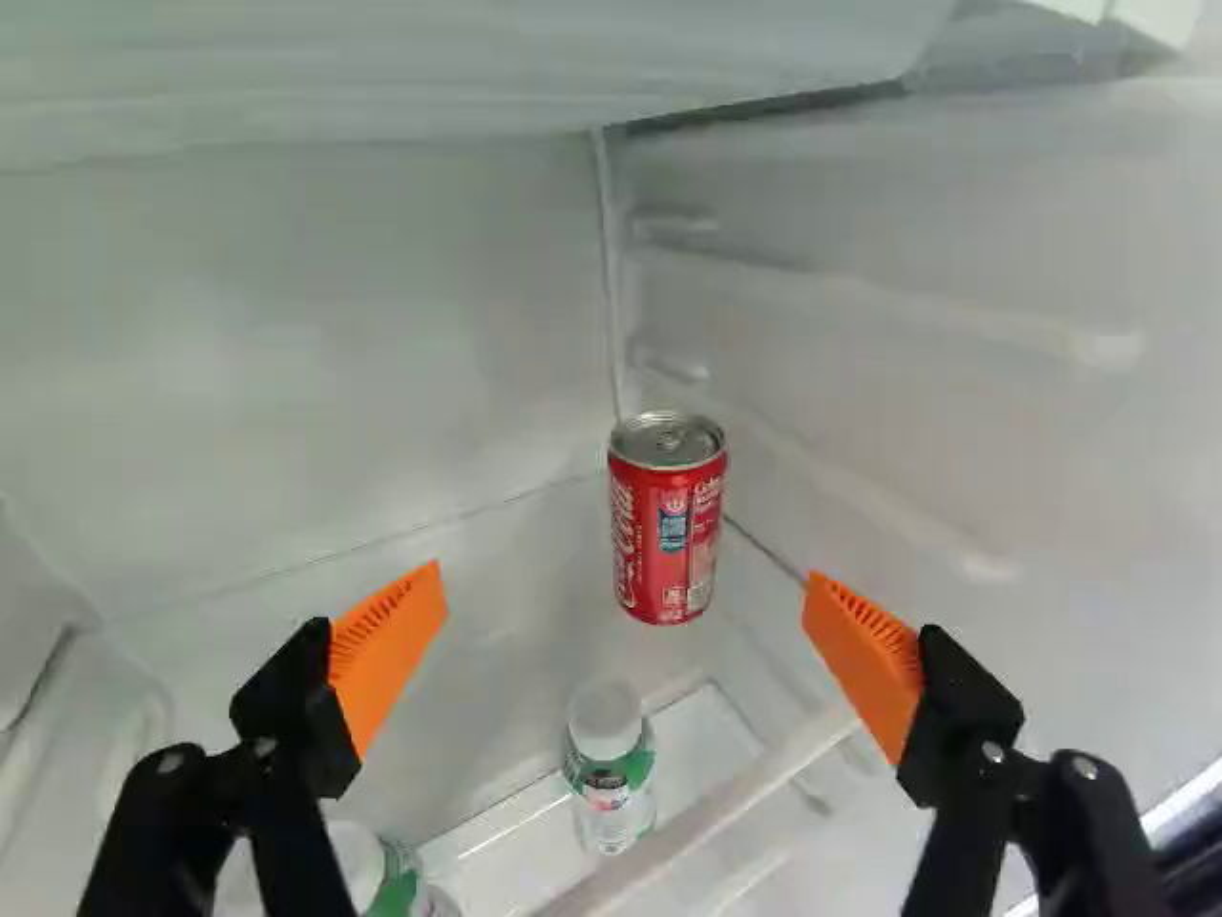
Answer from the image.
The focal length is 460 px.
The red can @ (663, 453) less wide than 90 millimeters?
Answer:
Yes.
